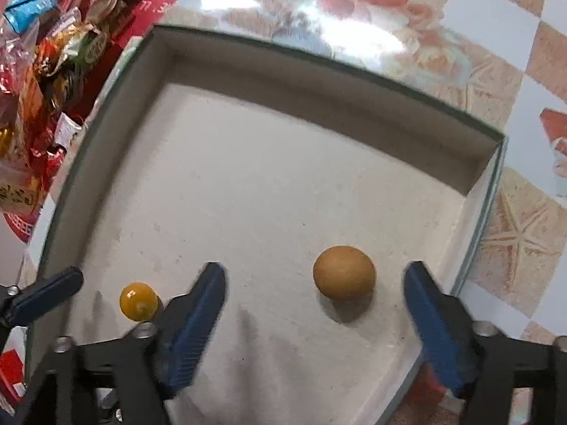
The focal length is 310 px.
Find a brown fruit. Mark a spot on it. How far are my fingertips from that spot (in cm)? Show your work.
Where the fingertips would meet: pixel (316, 274), depth ≈ 12.9 cm
Brown fruit: pixel (345, 272), depth ≈ 12.0 cm
Ahead = object depth - fingertip depth = 12.0 - 12.9 = -0.9 cm
Right of the fingertips ≈ 1.1 cm
Down from the fingertips ≈ -0.3 cm
Total distance = √(ahead² + right² + down²) = √((-0.9)² + 1.1² + (-0.3)²) = 1.5 cm
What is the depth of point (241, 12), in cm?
18.9
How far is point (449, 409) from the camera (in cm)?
12.1
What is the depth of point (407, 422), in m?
0.123
